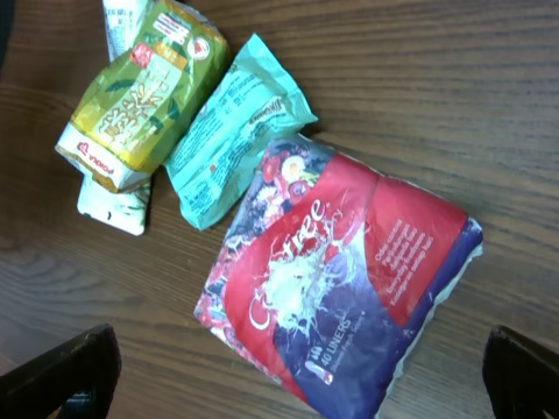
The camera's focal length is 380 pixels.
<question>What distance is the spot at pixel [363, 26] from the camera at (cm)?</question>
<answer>About 24.9 centimetres.</answer>
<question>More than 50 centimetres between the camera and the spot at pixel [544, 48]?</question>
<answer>No</answer>
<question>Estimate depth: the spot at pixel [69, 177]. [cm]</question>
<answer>Roughly 37.7 centimetres.</answer>
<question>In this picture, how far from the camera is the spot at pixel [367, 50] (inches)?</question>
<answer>9.7 inches from the camera.</answer>
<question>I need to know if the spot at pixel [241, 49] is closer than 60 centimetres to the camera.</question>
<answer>Yes</answer>
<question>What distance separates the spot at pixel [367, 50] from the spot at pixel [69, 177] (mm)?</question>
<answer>About 302 millimetres, straight-line.</answer>
